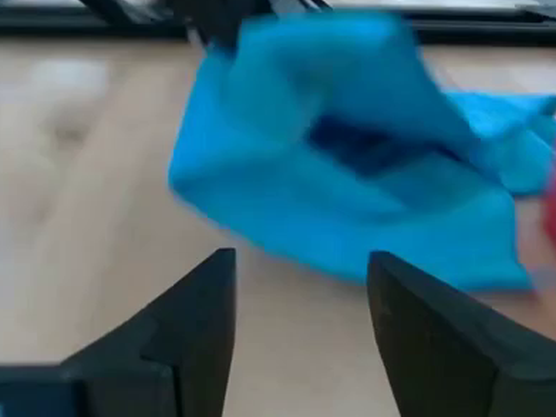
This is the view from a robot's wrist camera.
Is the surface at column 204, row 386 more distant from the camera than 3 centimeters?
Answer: Yes
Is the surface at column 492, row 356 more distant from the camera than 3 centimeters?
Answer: Yes
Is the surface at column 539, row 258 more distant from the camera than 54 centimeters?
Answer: No
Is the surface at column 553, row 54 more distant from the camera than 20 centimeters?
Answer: Yes
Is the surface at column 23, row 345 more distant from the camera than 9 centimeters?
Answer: Yes
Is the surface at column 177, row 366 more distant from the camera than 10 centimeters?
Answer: No
